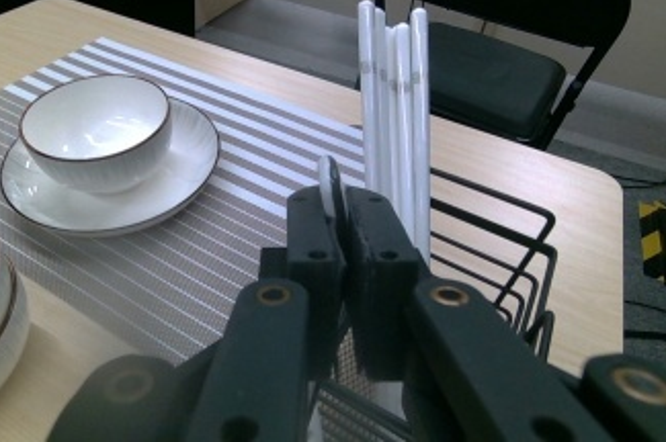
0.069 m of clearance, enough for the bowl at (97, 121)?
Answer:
no
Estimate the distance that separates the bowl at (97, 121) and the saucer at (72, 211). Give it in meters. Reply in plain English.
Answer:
Around 0.082 m.
